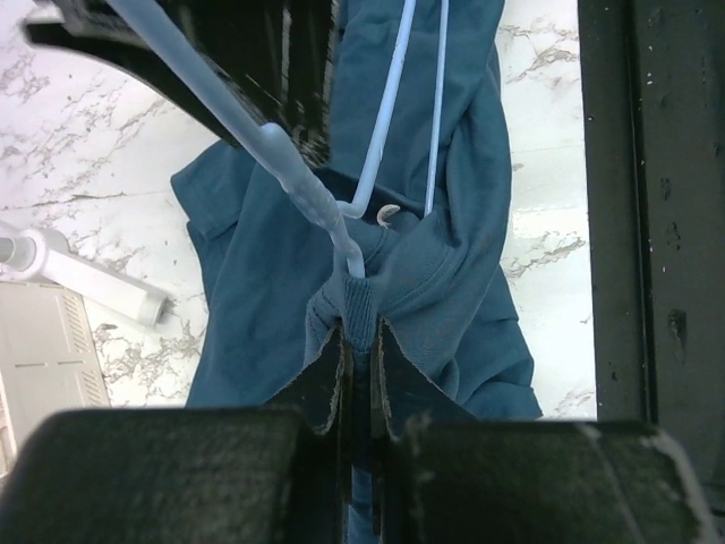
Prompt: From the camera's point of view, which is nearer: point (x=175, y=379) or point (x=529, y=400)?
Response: point (x=529, y=400)

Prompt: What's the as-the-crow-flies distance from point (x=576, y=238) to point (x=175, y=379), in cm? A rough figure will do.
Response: About 36 centimeters, straight-line.

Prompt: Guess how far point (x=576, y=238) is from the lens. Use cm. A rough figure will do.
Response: Close to 31 centimeters.

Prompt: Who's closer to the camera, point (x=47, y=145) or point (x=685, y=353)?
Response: Should be point (x=685, y=353).

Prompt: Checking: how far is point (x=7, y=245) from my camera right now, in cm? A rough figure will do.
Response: I'd say 43 centimeters.

